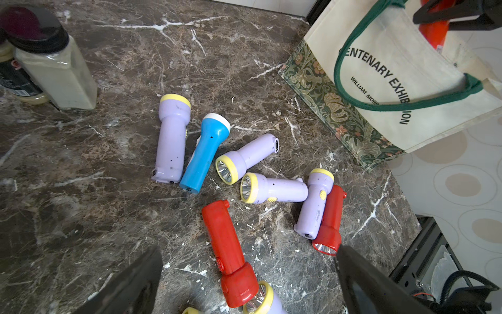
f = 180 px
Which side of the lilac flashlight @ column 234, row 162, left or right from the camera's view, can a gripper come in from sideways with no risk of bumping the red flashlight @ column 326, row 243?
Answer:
left
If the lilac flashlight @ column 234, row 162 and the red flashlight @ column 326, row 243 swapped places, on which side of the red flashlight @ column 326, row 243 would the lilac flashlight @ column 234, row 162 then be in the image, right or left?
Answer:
right
